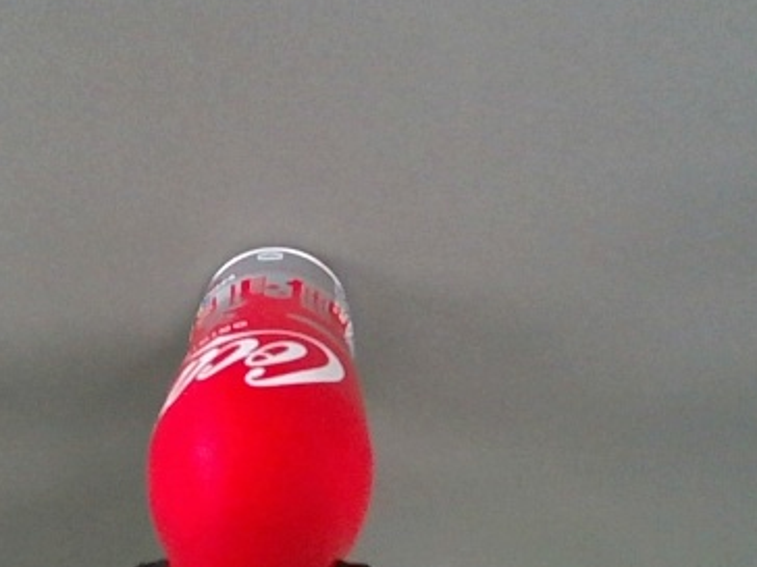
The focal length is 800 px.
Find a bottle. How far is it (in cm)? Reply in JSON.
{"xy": [263, 468], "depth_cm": 13.8}
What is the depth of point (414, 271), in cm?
28.2
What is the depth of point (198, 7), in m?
0.25
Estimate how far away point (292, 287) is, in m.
0.22
